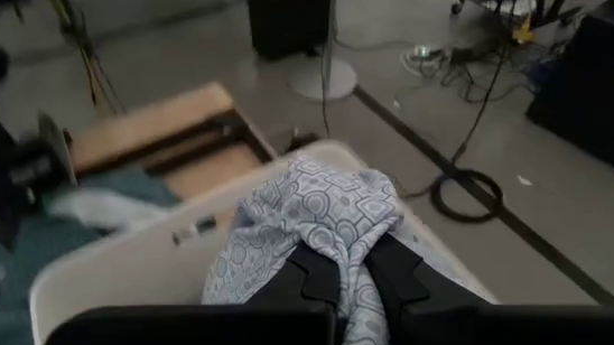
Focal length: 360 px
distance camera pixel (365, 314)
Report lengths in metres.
Roughly 0.07 m from the viewpoint.
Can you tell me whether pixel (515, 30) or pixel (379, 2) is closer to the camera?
Pixel (515, 30) is in front.
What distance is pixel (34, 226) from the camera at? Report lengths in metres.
Maybe 0.46 m.
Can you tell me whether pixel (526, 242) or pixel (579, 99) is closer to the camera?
Going with pixel (526, 242).
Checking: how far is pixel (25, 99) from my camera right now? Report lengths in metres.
I'd estimate 1.80 m.
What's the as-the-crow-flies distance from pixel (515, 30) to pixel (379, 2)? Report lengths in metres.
About 0.96 m apart.
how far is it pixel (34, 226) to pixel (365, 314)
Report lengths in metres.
~0.53 m
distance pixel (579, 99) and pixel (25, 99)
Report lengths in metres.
It's about 2.67 m.
